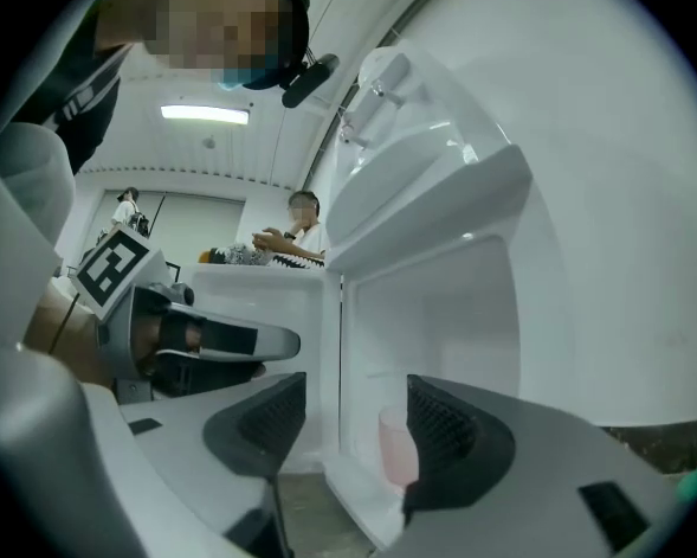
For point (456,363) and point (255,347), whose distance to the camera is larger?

Point (456,363)

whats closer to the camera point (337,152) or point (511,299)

Point (511,299)

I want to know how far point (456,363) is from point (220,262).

696 mm

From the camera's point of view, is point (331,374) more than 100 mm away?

Yes

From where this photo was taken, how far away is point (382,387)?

272 mm

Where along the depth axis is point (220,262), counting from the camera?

528 mm

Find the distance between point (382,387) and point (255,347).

242 mm

